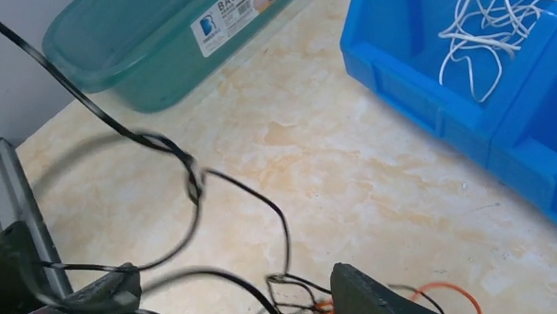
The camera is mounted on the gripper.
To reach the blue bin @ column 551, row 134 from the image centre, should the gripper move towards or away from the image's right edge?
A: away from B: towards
B: towards
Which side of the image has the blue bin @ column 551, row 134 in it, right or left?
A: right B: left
A: right
